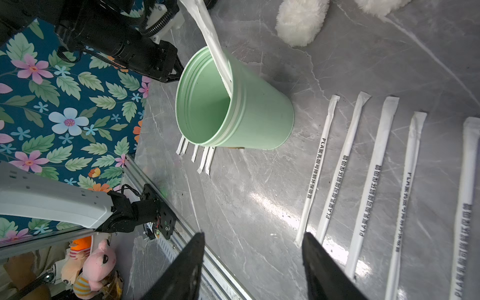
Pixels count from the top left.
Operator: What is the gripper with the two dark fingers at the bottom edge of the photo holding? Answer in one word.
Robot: Nothing
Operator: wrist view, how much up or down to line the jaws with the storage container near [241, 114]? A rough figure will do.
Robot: Up: 36 millimeters.
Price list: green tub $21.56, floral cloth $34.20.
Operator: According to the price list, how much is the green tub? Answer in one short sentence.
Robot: The green tub costs $21.56.
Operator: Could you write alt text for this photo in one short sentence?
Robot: Robot arms work around a light green tub and a row of slim white wrapped sticks on a grey surface.
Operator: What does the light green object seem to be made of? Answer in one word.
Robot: Plastic
